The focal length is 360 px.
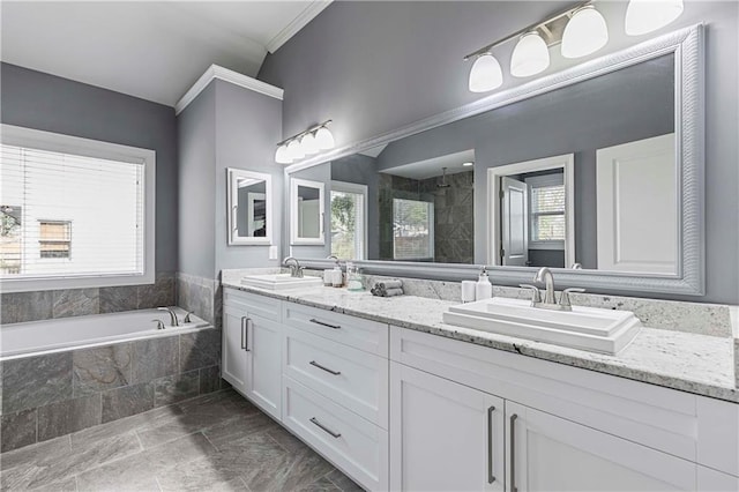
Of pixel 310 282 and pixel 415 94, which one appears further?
pixel 310 282

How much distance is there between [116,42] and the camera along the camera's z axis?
9.68ft

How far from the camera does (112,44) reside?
9.70 ft

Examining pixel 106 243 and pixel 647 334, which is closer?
pixel 647 334

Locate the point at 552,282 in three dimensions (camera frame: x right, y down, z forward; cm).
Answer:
(71, 14, 137)

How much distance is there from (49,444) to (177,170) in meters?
2.55

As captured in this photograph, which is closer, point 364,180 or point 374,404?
point 374,404

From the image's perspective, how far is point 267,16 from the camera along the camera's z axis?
9.75 ft

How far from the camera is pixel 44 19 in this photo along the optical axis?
265 cm

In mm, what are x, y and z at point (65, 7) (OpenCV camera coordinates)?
(-2246, -1760, 2623)

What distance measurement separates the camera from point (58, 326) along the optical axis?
299cm

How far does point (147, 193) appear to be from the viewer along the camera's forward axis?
3.56 m

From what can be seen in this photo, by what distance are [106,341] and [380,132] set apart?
2367mm

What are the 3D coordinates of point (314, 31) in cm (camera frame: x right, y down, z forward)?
(-45, -176, 292)

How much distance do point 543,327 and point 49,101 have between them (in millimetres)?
4098

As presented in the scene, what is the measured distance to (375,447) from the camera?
4.98 ft

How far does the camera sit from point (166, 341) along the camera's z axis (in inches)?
105

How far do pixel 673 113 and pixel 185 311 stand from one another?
378cm

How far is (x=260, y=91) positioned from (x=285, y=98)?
223 millimetres

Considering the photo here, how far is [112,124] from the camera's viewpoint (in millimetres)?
3377

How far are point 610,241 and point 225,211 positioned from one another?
2.66 meters

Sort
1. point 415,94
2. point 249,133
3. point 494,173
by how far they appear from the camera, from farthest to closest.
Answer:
1. point 249,133
2. point 415,94
3. point 494,173

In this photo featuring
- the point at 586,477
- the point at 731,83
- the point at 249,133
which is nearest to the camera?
the point at 586,477
